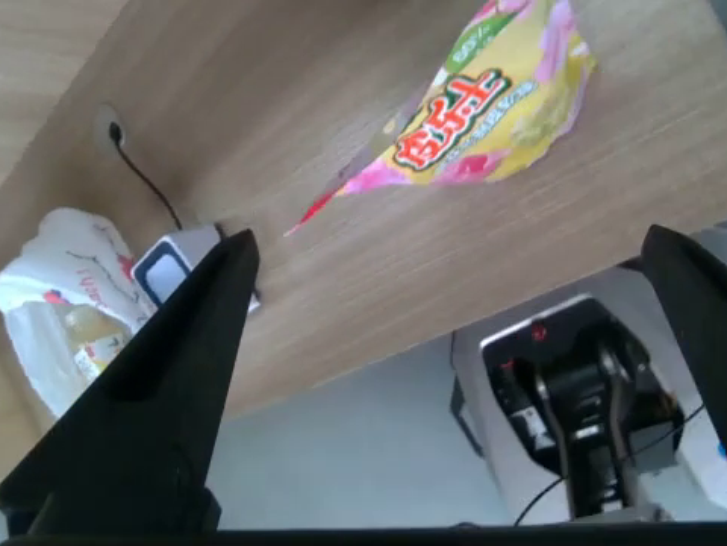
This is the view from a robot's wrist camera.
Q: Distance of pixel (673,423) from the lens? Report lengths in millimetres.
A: approx. 879 millimeters
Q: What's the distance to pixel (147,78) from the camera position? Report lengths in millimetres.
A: approx. 598 millimeters
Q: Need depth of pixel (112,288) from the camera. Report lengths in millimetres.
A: approx. 621 millimeters
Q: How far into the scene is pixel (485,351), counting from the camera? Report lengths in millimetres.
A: approx. 1014 millimeters
